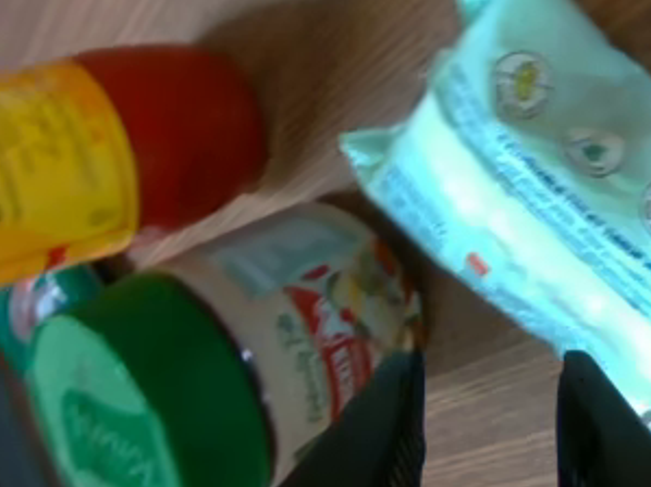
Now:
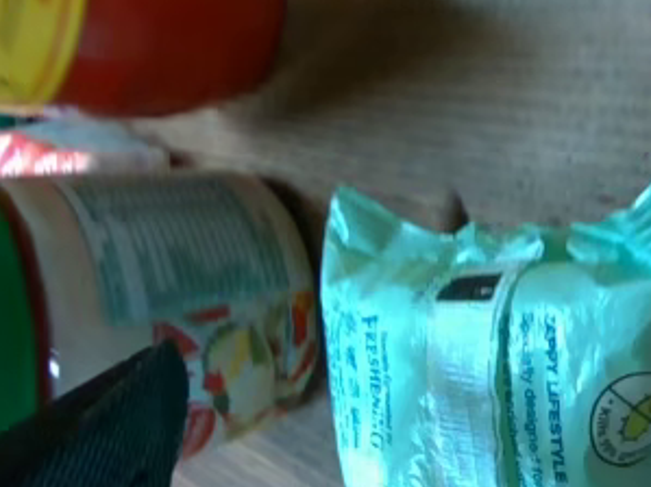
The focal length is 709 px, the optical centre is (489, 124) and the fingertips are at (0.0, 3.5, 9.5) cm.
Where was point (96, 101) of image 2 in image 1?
[167, 209]
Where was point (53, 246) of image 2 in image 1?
[196, 276]
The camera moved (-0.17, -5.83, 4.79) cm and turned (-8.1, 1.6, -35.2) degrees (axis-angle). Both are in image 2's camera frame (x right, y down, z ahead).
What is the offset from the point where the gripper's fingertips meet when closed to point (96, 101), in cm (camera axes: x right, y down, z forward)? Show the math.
Same point in image 1: (167, 209)
Lens distortion: small
Without the rotation = (167, 209) rotated by (8.1, -1.6, 35.2) degrees = (180, -97)
Disparity in y = -97 − 101 = -198 px
Pixels from centre = -97 − 124 = -221 px
Depth = (focal length × move down − pixels from centre × move ahead) ÷ disparity = (709 × (-5.83) − (-221) × 4.79) ÷ (-198) = (-4133.47 − (-1058.59)) ÷ (-198) = -3074.88 ÷ (-198) = 15.5 cm
Right of the camera = (x − centre x) × depth ÷ focal length = (96 − 489) × 15.5 ÷ 709 = -8.6 cm
Down from the camera = (y − centre y) × depth ÷ focal length = (101 − 124) × 15.5 ÷ 709 = -0.5 cm
Offset = (right, down, depth) − fingertips = (-8.6, -0.5, 15.5) − (0.0, 3.5, 9.5) = (-8.6, -4.0, 6.0) cm
Would closing now pinch that exact spot? no
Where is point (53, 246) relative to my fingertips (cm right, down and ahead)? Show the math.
Same point in image 1: (196, 276)
Lens distortion: small
Without the rotation = (196, 276) rotated by (8.1, -1.6, 35.2) degrees = (170, -22)
Disparity in y = -22 − 246 = -268 px
Pixels from centre = -22 − 124 = -146 px
Depth = (focal length × move down − pixels from centre × move ahead) ÷ disparity = (709 × (-5.83) − (-146) × 4.79) ÷ (-268) = (-4133.47 − (-699.34)) ÷ (-268) = -3434.13 ÷ (-268) = 12.8 cm
Right of the camera = (x − centre x) × depth ÷ focal length = (53 − 489) × 12.8 ÷ 709 = -7.9 cm
Down from the camera = (y − centre y) × depth ÷ focal length = (246 − 124) × 12.8 ÷ 709 = 2.2 cm
Offset = (right, down, depth) − fingertips = (-7.9, 2.2, 12.8) − (0.0, 3.5, 9.5) = (-7.9, -1.3, 3.3) cm
Would closing now pinch that exact spot? no
